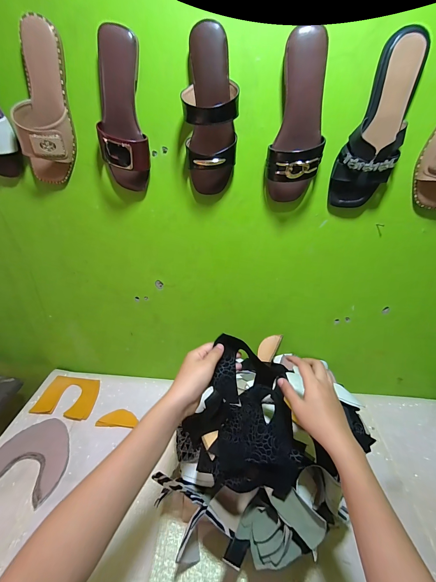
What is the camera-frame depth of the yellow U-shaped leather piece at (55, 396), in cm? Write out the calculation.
Edge pixels: (29, 412), (99, 380)
True size parallel to the image plane ≈ 22.1 cm
Size in the image = √((99 − 29)² + (412 − 380)²) = 77 px
Focal length ≈ 260 px
Depth = focal length × true size / size in the image = 260 × 22.1 / 77 = 74.6 cm
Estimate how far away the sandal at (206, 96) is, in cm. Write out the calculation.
Edge pixels: (209, 19), (209, 195)
True size parallel to the image plane ≈ 29.9 cm
Size in the image = 195 − 19 = 176 px
Depth = focal length × true size / size in the image = 260 × 29.9 / 176 = 44.2 cm
